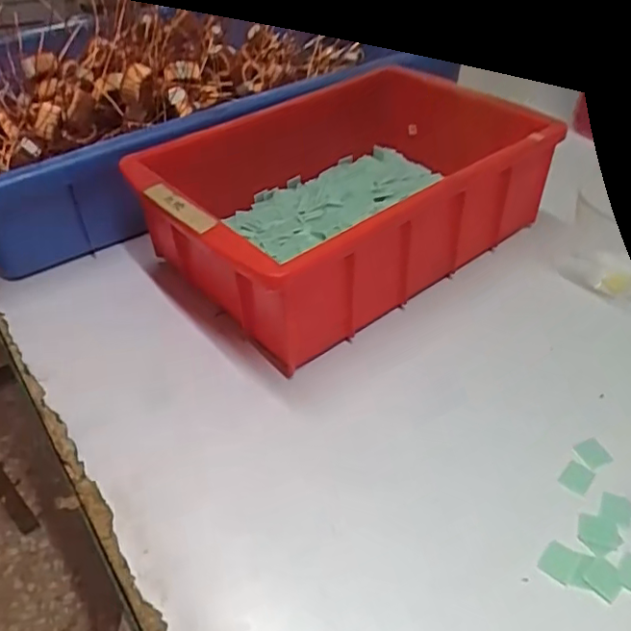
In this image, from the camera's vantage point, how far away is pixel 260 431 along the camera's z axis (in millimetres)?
258

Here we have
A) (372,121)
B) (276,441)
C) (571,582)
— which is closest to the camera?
(571,582)

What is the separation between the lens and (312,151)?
0.361m

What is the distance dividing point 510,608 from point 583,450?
70 mm

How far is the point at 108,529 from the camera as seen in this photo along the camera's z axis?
21.3cm

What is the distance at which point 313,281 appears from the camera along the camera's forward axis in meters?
0.231

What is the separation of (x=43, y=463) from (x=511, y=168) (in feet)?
3.588

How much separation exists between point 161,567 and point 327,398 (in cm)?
9.6

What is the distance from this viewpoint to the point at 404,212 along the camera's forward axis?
0.822 feet

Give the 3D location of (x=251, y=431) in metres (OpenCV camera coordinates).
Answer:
(-0.028, 0.050, 0.258)

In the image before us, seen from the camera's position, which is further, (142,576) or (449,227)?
(449,227)

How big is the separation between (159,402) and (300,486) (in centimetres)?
7.4

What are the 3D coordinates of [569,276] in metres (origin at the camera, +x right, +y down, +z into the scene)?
(0.133, -0.020, 0.311)

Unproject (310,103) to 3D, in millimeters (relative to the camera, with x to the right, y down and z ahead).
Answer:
(-3, -122, 342)

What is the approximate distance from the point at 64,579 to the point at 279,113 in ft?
3.007

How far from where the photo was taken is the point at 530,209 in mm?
334

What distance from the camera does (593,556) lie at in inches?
7.78

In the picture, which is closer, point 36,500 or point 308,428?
point 308,428

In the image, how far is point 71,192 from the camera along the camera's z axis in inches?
11.79

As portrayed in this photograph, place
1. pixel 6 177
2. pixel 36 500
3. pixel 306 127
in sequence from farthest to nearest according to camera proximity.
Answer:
pixel 36 500 > pixel 306 127 > pixel 6 177

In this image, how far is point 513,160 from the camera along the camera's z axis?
295 mm

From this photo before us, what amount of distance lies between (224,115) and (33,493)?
0.985 metres

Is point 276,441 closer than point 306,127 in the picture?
Yes
